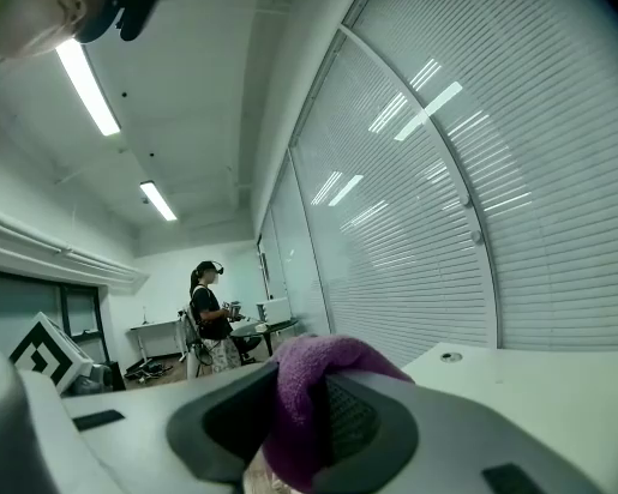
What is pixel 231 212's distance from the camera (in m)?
4.496

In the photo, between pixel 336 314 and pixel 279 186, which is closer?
pixel 336 314

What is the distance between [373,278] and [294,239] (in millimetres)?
1121

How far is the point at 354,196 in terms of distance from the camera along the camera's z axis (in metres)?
0.951

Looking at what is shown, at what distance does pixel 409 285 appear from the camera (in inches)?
26.66

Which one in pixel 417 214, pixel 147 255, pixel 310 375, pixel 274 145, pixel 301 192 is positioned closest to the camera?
pixel 310 375

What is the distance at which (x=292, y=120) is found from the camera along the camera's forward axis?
1.471m

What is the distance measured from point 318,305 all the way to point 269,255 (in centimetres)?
193.8

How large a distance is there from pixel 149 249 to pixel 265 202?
10.886 feet

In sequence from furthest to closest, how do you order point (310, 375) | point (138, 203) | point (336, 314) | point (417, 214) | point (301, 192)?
point (138, 203) > point (301, 192) > point (336, 314) > point (417, 214) > point (310, 375)

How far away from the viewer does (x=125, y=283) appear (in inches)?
110.02

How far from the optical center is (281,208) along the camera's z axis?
7.158 ft

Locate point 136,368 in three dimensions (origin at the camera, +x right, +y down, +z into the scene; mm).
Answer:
(-3426, 2319, 2168)

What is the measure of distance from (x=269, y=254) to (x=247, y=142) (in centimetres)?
197.5

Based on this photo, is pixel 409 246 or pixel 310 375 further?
pixel 409 246

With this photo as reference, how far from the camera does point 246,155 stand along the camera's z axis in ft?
9.960

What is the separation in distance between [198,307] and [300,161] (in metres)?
1.665

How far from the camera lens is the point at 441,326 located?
1.774 ft

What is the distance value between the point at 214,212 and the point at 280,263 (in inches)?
115.07

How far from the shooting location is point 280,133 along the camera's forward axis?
1807 mm

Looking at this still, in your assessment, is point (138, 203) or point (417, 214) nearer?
point (417, 214)

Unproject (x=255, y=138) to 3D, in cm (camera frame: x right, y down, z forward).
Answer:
(-84.3, -180.3, 273.5)

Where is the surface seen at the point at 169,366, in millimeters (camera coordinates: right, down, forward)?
(-2612, 2188, 2386)
